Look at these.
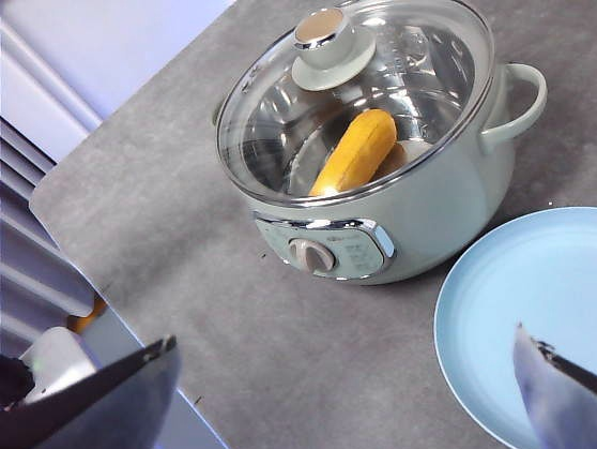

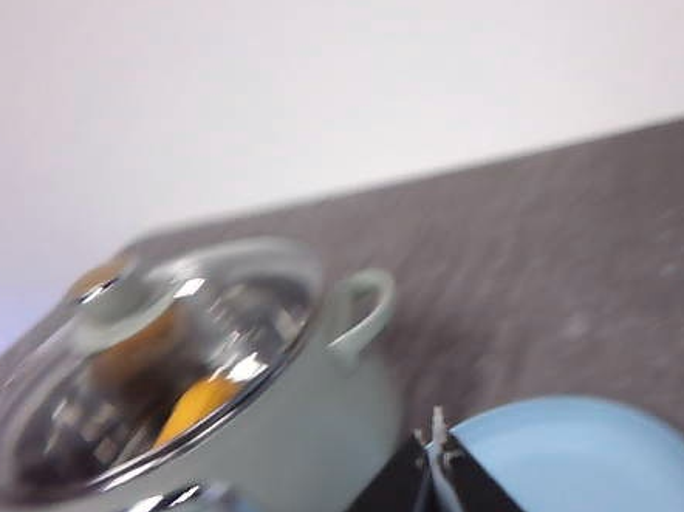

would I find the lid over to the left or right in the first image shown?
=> right
